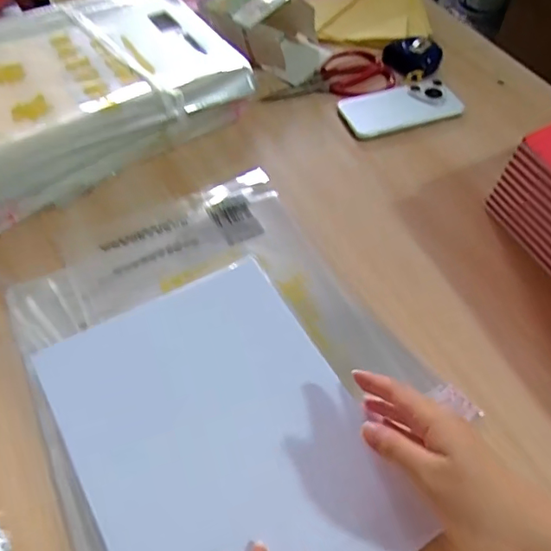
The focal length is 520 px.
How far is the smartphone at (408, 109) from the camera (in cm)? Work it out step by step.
Edges: (343, 122), (455, 95)
True size across the line of sight ≈ 15.3 cm
Size in pixels = √((455 − 343)² + (122 − 95)²) = 115 px
Depth = focal length × true size ÷ size in pixels = 520 × 15.3 ÷ 115 = 69.2 cm
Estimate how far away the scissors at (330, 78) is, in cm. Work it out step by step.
Edges: (261, 99), (398, 79)
True size across the line of sight ≈ 18.8 cm
Size in pixels = √((398 − 261)² + (99 − 79)²) = 138 px
Depth = focal length × true size ÷ size in pixels = 520 × 18.8 ÷ 138 = 70.8 cm
